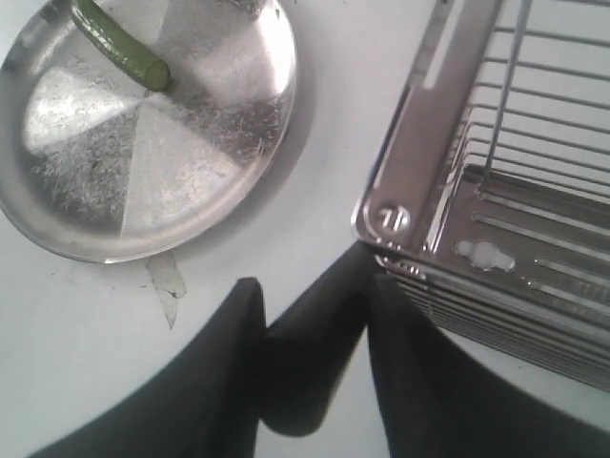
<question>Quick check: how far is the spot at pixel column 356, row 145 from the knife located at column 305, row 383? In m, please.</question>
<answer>Roughly 0.228 meters.</answer>
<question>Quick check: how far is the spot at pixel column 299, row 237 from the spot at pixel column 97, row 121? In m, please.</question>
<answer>Roughly 0.187 meters.</answer>
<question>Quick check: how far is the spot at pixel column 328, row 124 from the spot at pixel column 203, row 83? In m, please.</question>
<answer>Roughly 0.103 meters.</answer>
